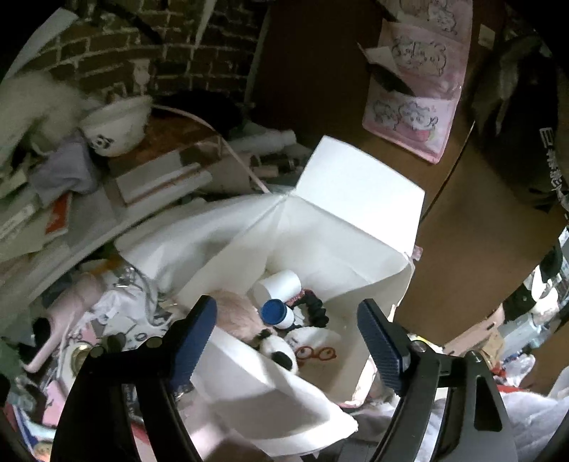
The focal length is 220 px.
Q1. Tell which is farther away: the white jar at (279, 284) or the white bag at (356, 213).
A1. The white jar, I'd say.

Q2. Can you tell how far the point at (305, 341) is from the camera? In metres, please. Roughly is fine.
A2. 0.22 m, roughly.

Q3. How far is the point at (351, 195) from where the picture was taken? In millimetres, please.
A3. It's roughly 206 mm from the lens.

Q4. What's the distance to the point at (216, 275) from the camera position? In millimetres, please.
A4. Roughly 177 mm from the viewpoint.

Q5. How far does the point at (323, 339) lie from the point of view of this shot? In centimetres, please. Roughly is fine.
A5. Somewhere near 23 cm.

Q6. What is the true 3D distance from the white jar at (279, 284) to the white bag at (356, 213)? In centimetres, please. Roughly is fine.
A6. It's about 13 cm.

